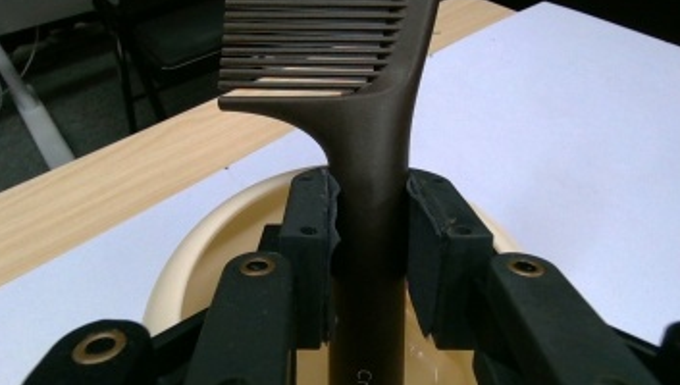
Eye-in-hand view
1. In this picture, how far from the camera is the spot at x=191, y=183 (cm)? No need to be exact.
28 centimeters from the camera.
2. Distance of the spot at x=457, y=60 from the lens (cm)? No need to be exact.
It's 36 centimeters away.
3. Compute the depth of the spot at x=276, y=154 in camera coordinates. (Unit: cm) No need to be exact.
Roughly 27 centimeters.
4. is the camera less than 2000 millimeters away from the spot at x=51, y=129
Yes
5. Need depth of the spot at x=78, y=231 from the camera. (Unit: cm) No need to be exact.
I'd say 25 centimeters.
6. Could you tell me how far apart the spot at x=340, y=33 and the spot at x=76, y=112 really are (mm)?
Approximately 1584 millimeters.
